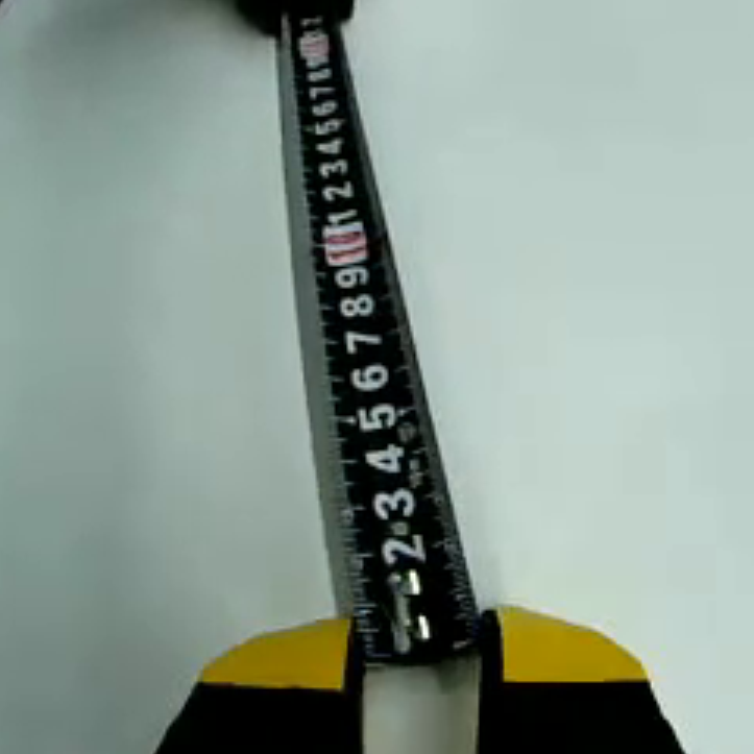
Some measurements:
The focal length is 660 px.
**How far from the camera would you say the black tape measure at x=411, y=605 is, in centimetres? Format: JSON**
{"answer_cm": 11.8}

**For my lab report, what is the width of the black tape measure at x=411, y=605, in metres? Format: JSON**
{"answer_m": 0.025}

